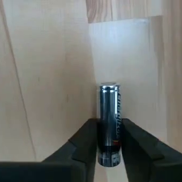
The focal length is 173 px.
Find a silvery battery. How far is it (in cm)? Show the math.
Position in the image: (108, 115)
Edges: (100, 124), (121, 125)
Apparent size = sqrt((121 - 100)^2 + (125 - 124)^2) = 21 px
True size ≈ 1.1 cm
Depth = focal length * true size / apparent size = 173 * 1.1 / 21 = 9.1 cm
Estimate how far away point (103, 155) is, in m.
0.091
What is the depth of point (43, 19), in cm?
8.7
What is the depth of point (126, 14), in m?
0.091
